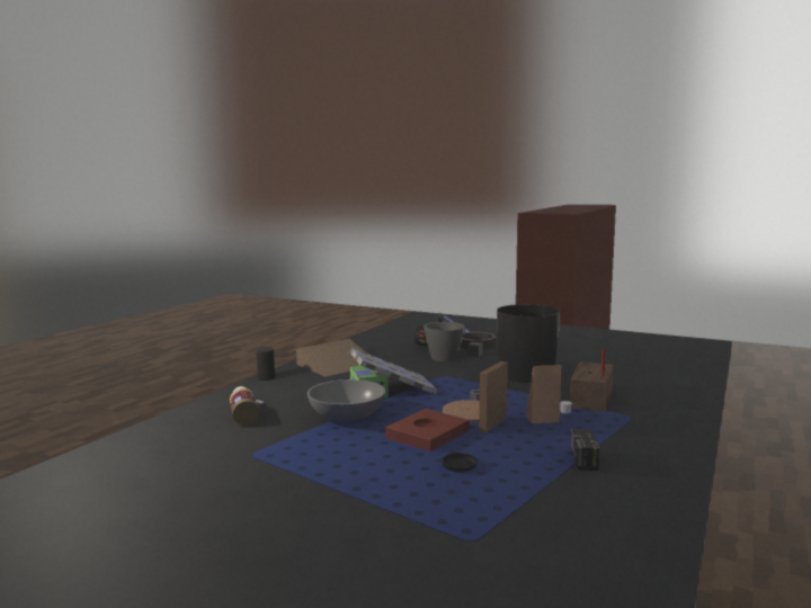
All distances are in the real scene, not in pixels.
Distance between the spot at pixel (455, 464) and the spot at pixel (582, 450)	7.2in
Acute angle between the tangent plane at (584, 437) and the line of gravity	90 deg
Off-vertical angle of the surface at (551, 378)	0 deg
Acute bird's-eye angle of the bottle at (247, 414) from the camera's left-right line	72 deg
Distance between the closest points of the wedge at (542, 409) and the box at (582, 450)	4.6in
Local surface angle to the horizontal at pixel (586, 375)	1 deg
